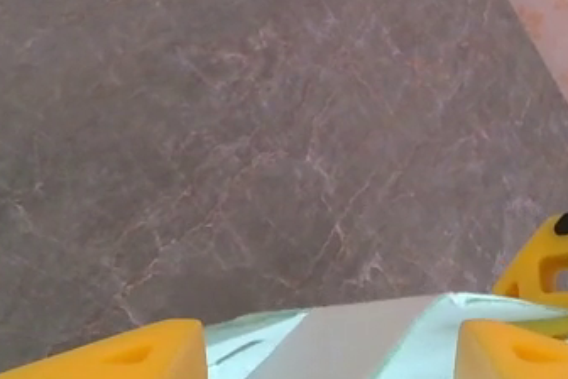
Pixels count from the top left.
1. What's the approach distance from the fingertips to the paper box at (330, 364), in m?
0.018 metres forward.
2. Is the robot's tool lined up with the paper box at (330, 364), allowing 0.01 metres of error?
no
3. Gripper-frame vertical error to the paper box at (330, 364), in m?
0.023 metres down.
